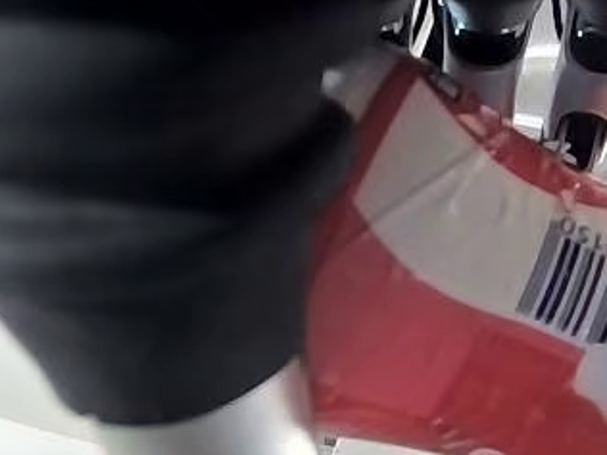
distance camera to the surface at 350,98 (millimeters) = 88
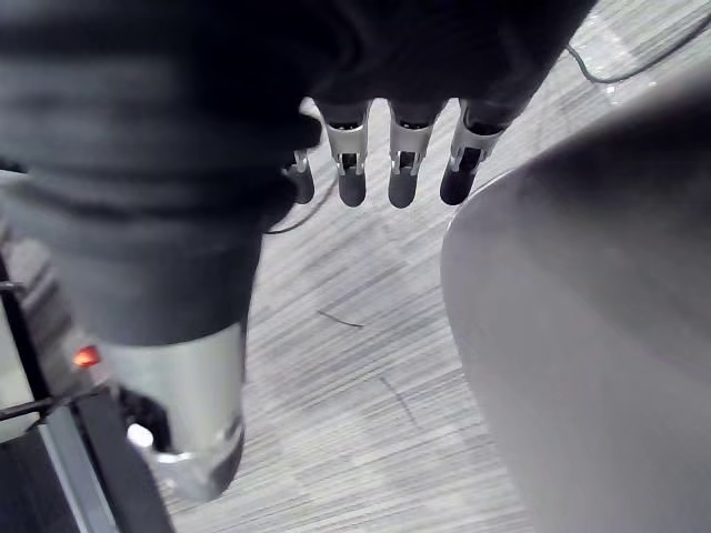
distance camera to the surface at 178,230 (millimeters) = 52
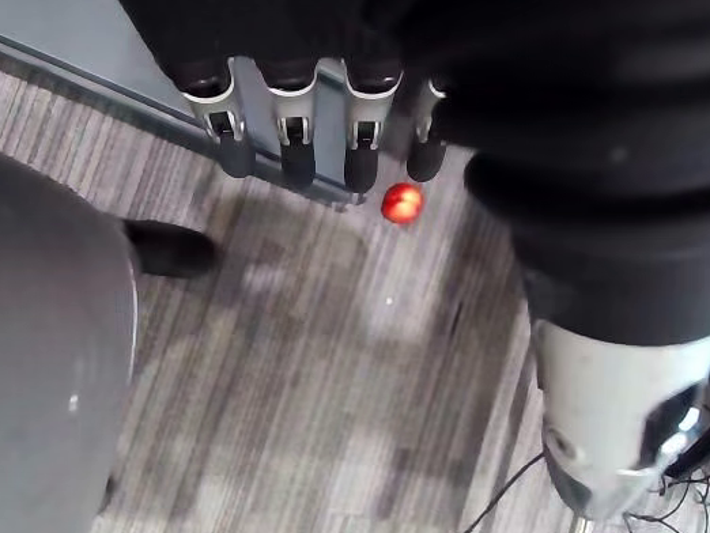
distance camera to the surface at 709,331 (millimeters) = 74
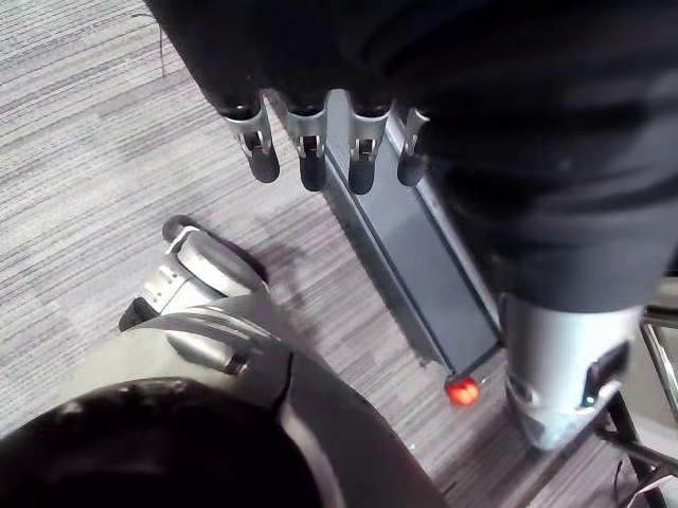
distance camera to the surface at 213,339 (millimeters) = 146
